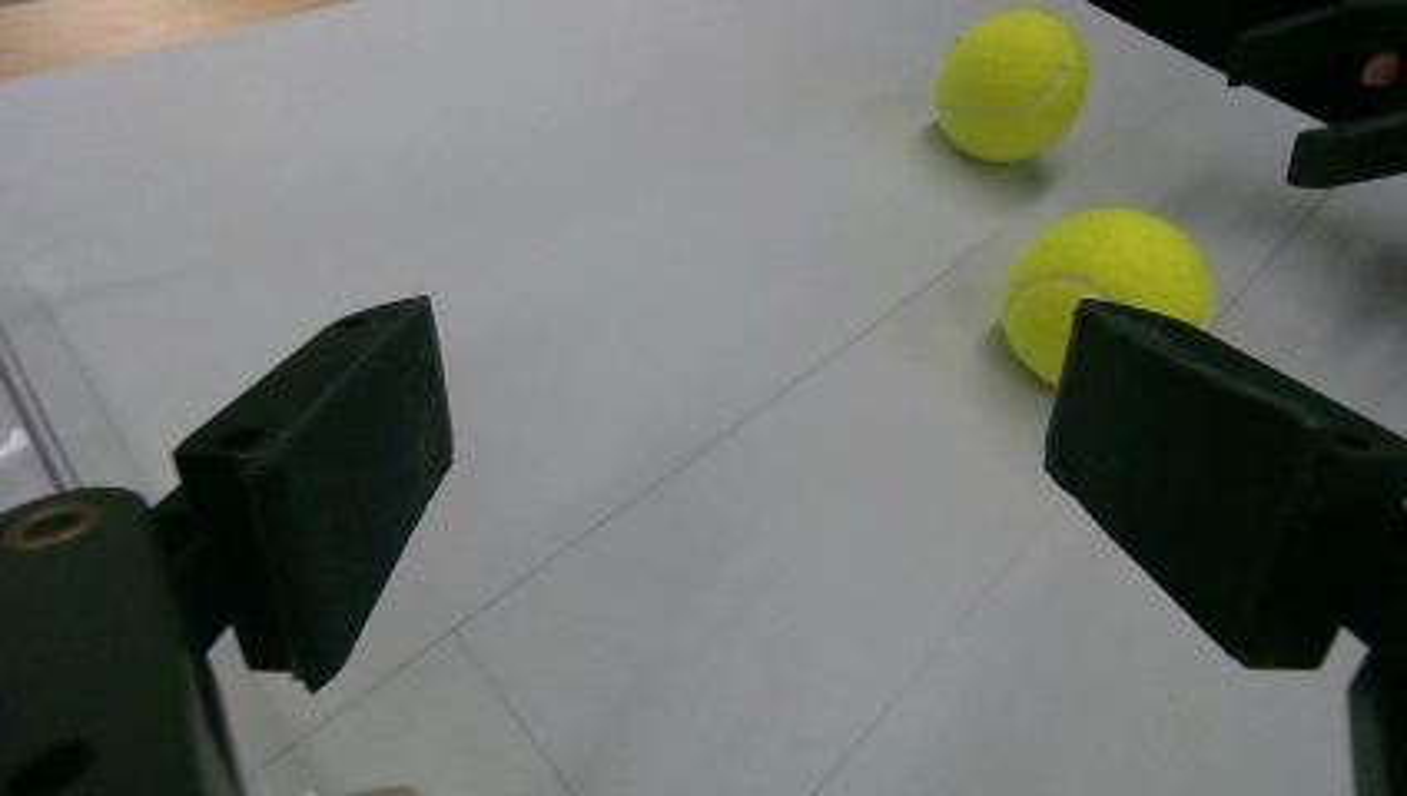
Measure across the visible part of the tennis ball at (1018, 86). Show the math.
Physical span ≈ 6.4 cm
Edges: (937, 86), (1086, 86)
Span in the image = 1086 − 937 = 149 px
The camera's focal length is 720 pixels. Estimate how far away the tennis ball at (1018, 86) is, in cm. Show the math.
Distance from the camera = focal length × physical span ÷ span in the image = 720 × 6.4 ÷ 149 = 30.9 cm
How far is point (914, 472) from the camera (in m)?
0.242
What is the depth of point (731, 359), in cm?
25.8
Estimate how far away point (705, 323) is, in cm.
26.6
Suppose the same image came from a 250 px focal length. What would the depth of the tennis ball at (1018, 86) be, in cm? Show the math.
Distance from the camera = focal length × physical span ÷ span in the image = 250 × 6.4 ÷ 149 = 10.7 cm
